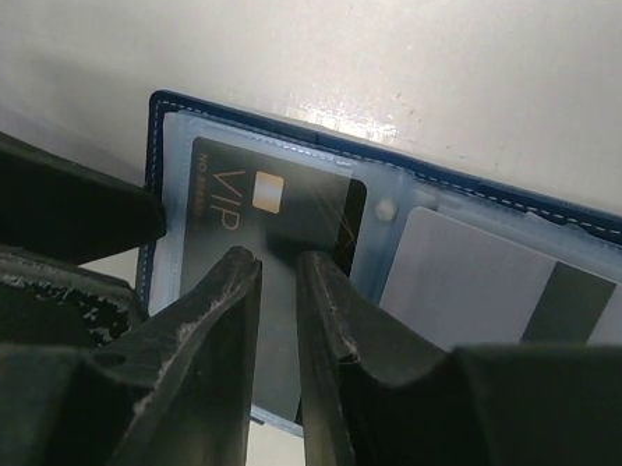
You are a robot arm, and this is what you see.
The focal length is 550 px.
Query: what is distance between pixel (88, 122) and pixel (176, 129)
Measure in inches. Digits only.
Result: 1.6
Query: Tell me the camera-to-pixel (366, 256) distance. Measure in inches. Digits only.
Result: 5.9
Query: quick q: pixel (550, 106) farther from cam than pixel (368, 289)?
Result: No.
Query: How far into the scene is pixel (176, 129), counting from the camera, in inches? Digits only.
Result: 6.4
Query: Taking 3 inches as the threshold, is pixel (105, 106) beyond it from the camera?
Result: Yes.
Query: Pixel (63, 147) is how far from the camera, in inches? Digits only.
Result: 7.5
